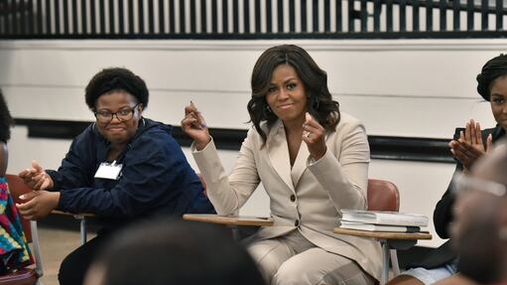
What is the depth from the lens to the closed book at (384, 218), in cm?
731.9
